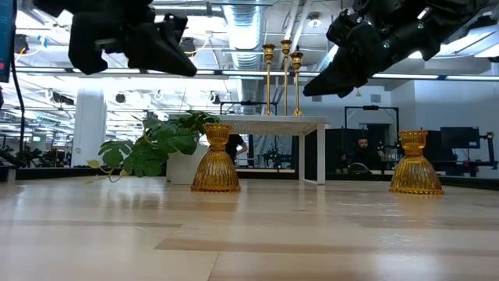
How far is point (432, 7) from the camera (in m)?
0.397
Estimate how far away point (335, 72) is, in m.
0.399
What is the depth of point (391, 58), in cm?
39.3
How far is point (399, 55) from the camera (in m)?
0.396
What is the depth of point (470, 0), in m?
0.368
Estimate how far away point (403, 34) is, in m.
0.388
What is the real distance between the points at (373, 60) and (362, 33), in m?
0.039
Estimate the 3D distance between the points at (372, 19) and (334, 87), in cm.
14.1
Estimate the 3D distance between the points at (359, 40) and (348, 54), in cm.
4.8
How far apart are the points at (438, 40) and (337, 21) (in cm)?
15.5
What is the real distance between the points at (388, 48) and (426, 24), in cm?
6.7
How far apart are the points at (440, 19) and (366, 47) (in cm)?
16.3
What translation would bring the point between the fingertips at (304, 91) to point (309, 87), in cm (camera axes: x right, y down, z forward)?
0.5, -0.4, -1.7
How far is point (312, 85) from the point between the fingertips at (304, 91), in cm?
2.1
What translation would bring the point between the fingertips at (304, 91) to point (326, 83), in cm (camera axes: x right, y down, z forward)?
2.9, -0.9, -2.6
